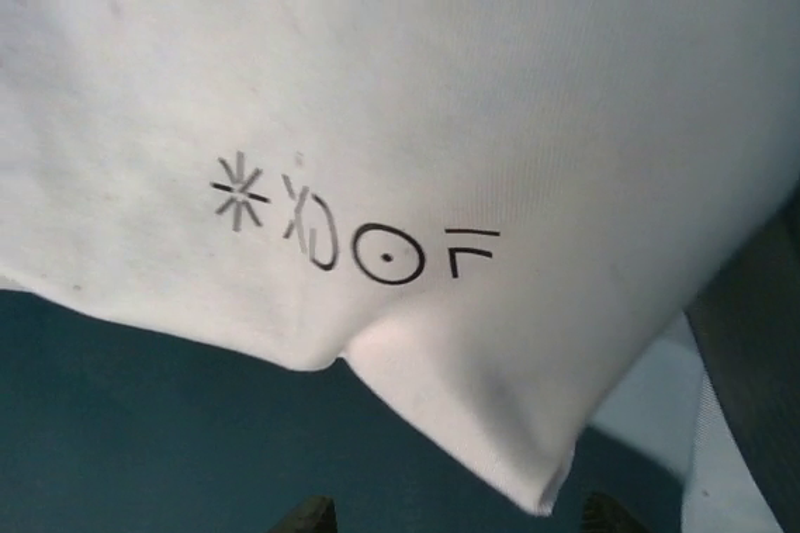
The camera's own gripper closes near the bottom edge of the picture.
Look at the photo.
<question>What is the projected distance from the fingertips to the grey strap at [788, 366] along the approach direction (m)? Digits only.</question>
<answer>0.021</answer>
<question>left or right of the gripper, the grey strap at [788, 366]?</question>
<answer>right</answer>
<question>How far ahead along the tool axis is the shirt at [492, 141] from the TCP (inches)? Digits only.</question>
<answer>0.8</answer>
